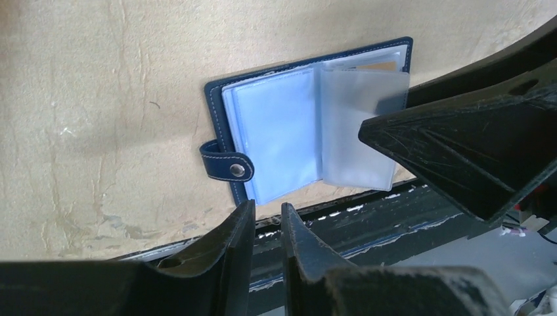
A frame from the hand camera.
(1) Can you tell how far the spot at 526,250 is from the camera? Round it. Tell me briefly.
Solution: 0.50 m or so.
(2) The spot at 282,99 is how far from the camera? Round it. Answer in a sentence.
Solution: The camera is 0.19 m from the spot at 282,99.
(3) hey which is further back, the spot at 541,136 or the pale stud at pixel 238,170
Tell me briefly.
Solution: Probably the pale stud at pixel 238,170.
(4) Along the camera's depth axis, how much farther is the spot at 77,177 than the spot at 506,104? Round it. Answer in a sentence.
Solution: It's 0.06 m deeper.
